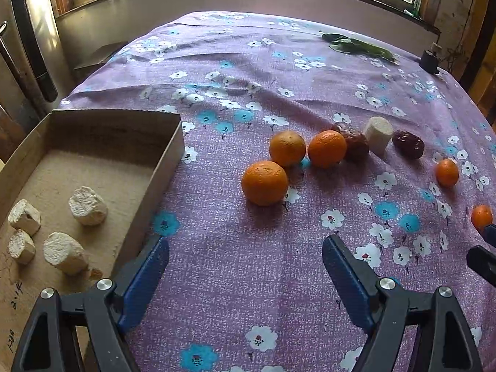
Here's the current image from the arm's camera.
Q1. With x counting up from the image's left edge, would assigning the big orange at <264, 183>'s x to the pale cut fruit chunk at <89, 208> by mistake give an x that is too large or too small?
a. too large
b. too small
A1. a.

Q2. If a scanner moves across this frame left to right, which of the big orange at <264, 183> or the pale cut fruit chunk at <89, 208> gets scanned earlier?
a. the pale cut fruit chunk
b. the big orange
A2. a.

